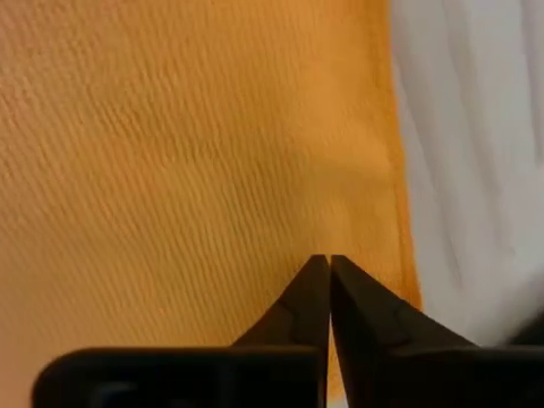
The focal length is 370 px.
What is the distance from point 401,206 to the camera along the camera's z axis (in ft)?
0.44

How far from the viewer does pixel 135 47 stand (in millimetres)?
91

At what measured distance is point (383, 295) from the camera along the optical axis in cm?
7.7

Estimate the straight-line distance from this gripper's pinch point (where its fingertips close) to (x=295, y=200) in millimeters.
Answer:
25

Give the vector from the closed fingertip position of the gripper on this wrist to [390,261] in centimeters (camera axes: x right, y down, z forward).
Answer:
(2.7, 0.3, 3.3)

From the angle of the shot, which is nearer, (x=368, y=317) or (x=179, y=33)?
(x=368, y=317)

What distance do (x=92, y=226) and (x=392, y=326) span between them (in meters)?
0.08

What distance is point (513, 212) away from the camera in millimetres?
155

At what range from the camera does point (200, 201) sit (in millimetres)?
109

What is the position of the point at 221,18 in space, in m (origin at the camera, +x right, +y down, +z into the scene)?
(-0.013, -0.047, 0.094)

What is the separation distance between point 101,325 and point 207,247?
1.53 inches

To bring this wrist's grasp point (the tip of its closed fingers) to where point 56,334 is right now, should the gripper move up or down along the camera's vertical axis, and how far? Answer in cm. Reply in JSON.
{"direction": "down", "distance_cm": 1.9}

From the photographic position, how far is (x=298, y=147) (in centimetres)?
11.2

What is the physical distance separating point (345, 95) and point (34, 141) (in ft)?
0.27

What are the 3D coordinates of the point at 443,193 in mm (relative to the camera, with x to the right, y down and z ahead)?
(67, -4, 139)

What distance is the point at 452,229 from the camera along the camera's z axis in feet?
0.48

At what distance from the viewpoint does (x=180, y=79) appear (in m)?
0.10

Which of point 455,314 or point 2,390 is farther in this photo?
point 455,314

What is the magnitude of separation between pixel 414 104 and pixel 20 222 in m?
0.12

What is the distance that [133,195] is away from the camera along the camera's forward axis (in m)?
0.10

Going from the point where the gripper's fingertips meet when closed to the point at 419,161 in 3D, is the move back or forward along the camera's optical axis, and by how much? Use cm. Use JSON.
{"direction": "forward", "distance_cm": 2.2}

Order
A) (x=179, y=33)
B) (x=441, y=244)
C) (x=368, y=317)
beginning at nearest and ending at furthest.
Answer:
1. (x=368, y=317)
2. (x=179, y=33)
3. (x=441, y=244)

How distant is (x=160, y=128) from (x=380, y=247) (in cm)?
8.7

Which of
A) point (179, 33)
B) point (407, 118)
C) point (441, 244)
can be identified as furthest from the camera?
point (441, 244)

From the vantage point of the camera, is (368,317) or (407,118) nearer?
(368,317)

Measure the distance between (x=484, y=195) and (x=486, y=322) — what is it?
0.242 ft

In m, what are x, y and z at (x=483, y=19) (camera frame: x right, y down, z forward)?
(0.071, -0.062, 0.118)
